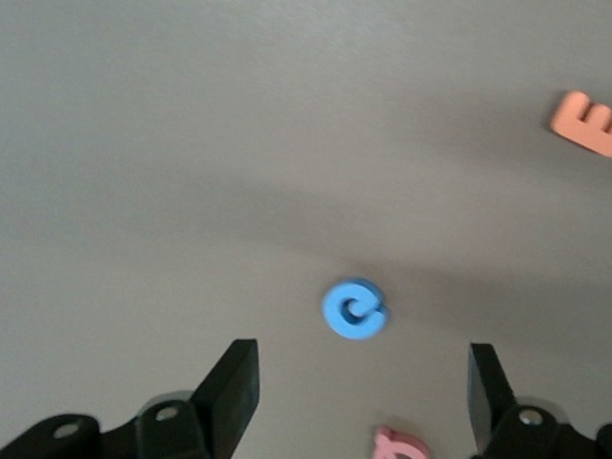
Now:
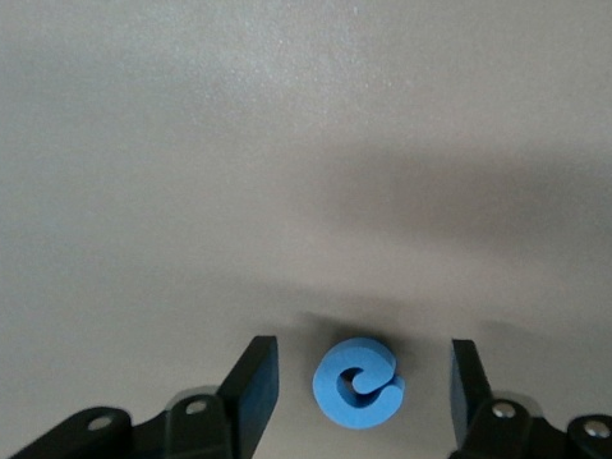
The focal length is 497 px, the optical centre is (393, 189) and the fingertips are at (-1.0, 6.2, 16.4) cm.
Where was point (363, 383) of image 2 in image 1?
[357, 309]
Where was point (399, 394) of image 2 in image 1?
[383, 317]
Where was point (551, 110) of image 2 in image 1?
[491, 120]
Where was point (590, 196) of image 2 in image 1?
[518, 188]
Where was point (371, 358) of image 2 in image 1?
[362, 292]
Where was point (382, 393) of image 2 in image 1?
[371, 316]
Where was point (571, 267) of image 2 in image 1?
[504, 237]
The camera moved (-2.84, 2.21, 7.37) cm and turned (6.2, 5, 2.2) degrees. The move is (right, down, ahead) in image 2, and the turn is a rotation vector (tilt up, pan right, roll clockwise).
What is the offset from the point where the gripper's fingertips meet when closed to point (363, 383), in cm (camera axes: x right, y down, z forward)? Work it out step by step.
Match in image 1: (357, 309)
Lens distortion: small
Without the rotation = (357, 309) rotated by (-6.2, -5, -2.2) degrees = (317, 371)
Disparity in x = 317 - 363 = -46 px
Pixels from centre = 317 - 393 = -76 px
Depth = (focal length * move right - pixels from centre * move ahead) / disparity = (497 * (-2.84) - (-76) * 7.37) / (-46) = (-1411.48 - (-560.12)) / (-46) = -851.36 / (-46) = 18.5 cm
Right of the camera = (x - centre x) * depth / focal length = (363 - 393) * 18.5 / 497 = -1.1 cm
Down from the camera = (y - centre y) * depth / focal length = (383 - 189) * 18.5 / 497 = 7.2 cm
Offset = (right, down, depth) - fingertips = (-1.1, 7.2, 18.5) - (-1.0, 6.2, 16.4) = (-0.1, 1.0, 2.1) cm
Between the fingers? no
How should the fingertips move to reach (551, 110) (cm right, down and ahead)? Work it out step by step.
Match in image 1: (491, 120)
Lens distortion: small
Without the rotation = (491, 120) rotated by (-6.2, -5, -2.2) degrees = (444, 172)
Disparity in x = 444 - 551 = -107 px
Pixels from centre = 444 - 393 = 51 px
Depth = (focal length * move right - pixels from centre * move ahead) / disparity = (497 * (-2.84) - 51 * 7.37) / (-107) = (-1411.48 - 375.87) / (-107) = -1787.35 / (-107) = 16.7 cm
Right of the camera = (x - centre x) * depth / focal length = (551 - 393) * 16.7 / 497 = 5.3 cm
Down from the camera = (y - centre y) * depth / focal length = (110 - 189) * 16.7 / 497 = -2.7 cm
Offset = (right, down, depth) - fingertips = (5.3, -2.7, 16.7) - (-1.0, 6.2, 16.4) = (6.3, -8.9, 0.3) cm
Between the fingers? no
